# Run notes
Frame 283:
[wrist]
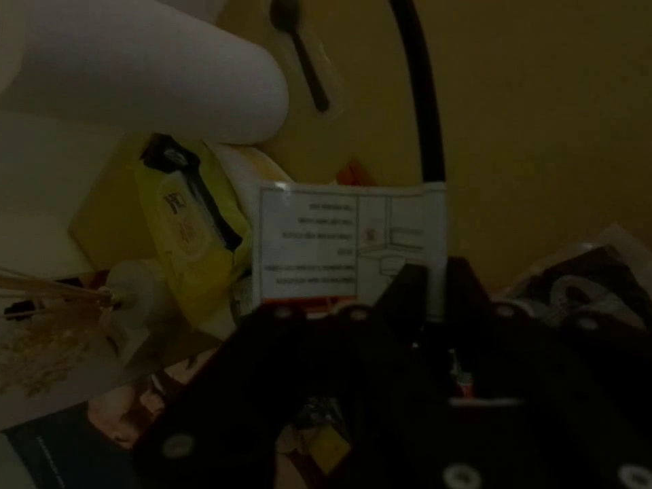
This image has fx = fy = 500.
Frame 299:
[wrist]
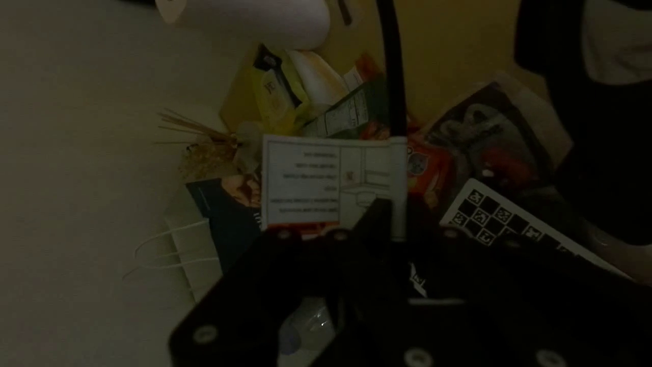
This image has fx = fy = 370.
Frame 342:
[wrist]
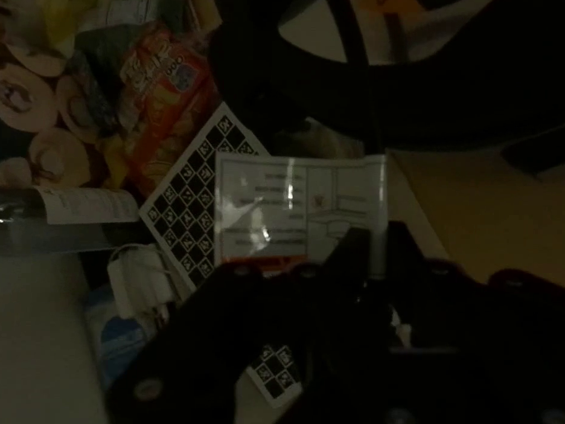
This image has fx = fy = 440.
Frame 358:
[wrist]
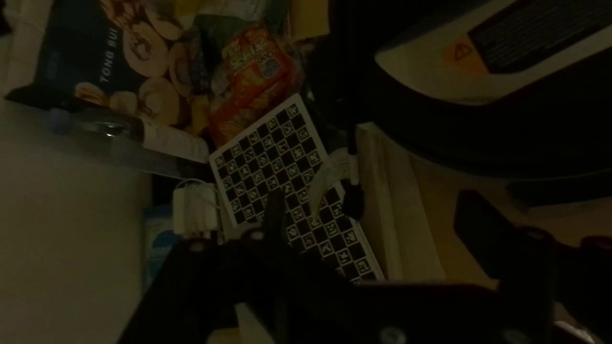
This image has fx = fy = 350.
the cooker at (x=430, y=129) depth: 22 cm.
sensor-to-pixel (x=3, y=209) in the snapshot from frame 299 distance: 52 cm.
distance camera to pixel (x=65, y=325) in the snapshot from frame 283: 52 cm.
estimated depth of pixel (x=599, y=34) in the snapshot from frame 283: 39 cm.
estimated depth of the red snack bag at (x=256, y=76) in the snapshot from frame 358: 57 cm.
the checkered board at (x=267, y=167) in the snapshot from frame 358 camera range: 54 cm.
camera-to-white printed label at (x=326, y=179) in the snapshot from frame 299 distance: 17 cm.
